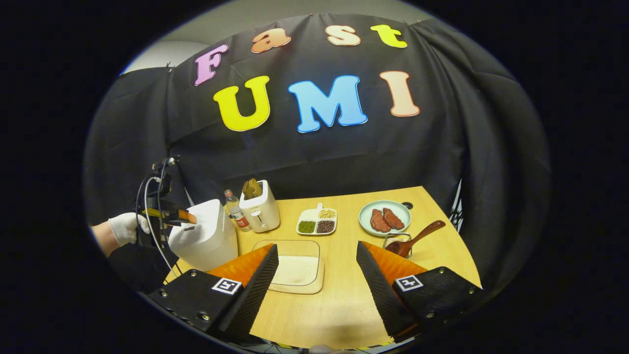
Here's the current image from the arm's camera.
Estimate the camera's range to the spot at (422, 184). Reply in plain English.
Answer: I'd estimate 797 millimetres.
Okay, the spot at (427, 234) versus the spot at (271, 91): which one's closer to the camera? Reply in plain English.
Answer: Looks like the spot at (427, 234).
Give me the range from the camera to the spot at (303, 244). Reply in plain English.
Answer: 446 millimetres, roughly.
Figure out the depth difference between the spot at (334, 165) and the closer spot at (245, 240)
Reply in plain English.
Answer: The spot at (334, 165) sits 245 millimetres further back.
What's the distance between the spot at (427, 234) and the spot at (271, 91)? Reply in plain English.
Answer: About 892 millimetres, straight-line.
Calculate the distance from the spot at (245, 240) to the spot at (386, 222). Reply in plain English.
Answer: 564 millimetres or so.
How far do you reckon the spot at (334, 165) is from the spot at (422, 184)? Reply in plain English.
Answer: 558 millimetres
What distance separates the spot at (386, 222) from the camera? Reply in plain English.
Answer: Somewhere near 519 millimetres.
